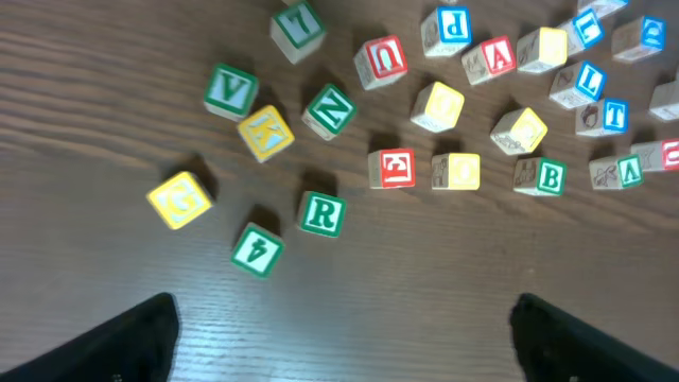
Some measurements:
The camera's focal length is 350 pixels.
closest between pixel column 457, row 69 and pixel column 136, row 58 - pixel column 136, row 58
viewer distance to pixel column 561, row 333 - 73 mm
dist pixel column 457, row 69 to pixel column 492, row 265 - 189 mm
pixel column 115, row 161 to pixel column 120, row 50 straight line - 83 mm
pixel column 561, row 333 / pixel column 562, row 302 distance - 342 mm
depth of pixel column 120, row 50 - 252 mm
